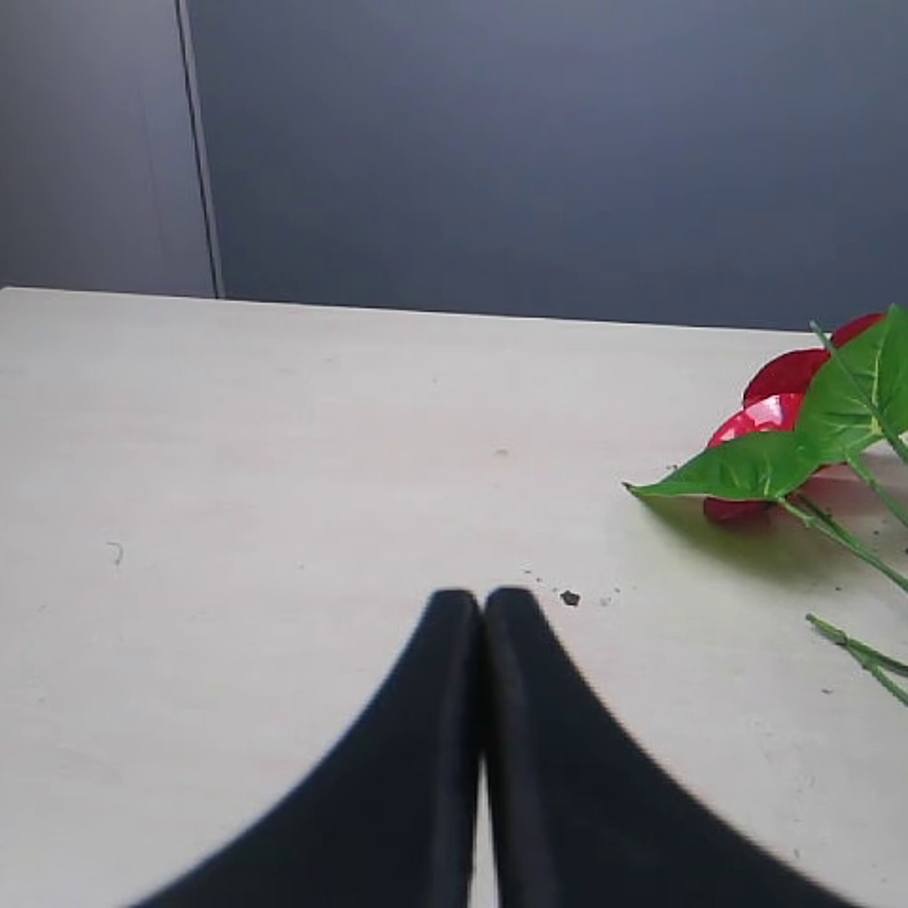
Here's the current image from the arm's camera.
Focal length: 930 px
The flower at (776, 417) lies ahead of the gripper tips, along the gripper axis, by 34.3 centimeters.
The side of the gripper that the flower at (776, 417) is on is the right.
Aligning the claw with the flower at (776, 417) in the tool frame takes 15.4 centimeters right and 9.7 centimeters down.
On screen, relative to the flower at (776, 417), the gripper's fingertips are lower.
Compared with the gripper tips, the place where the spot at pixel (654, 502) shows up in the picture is higher.
